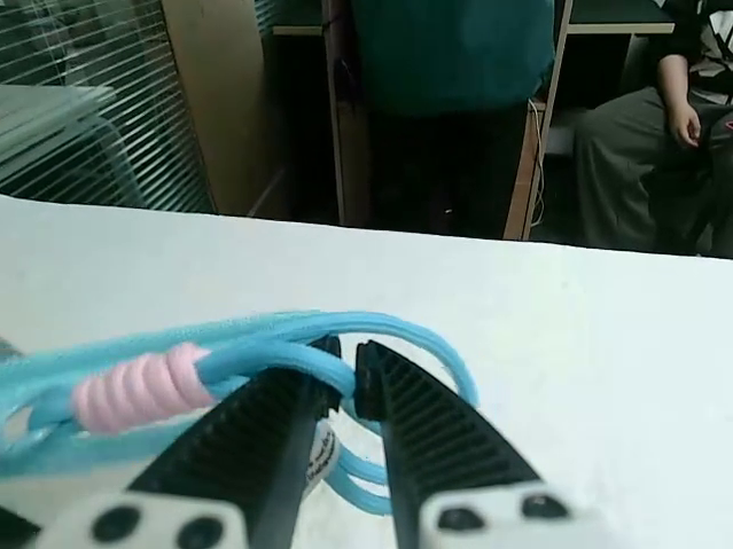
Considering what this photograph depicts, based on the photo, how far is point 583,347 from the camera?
1.421 feet

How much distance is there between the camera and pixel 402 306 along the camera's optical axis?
0.477 meters

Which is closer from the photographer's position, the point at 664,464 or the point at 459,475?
the point at 459,475

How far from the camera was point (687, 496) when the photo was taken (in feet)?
1.084

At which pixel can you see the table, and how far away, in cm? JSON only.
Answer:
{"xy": [595, 344], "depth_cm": 43.6}

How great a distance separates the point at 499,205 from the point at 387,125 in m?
0.327

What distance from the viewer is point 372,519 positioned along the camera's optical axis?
327mm

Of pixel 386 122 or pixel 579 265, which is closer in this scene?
pixel 579 265

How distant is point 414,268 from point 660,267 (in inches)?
9.66

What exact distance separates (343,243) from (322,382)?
0.440 m

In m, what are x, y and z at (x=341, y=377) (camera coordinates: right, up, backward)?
(-0.006, -0.025, -0.124)

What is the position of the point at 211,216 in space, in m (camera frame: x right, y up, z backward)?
(-0.182, 0.069, -0.614)

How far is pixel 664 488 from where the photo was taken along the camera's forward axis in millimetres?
335

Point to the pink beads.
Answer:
(138, 391)

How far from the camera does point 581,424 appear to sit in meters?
0.376

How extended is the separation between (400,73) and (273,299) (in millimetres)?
635

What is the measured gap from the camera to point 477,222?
1.206 metres

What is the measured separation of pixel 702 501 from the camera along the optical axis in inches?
12.89

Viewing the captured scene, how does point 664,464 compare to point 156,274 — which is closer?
point 664,464
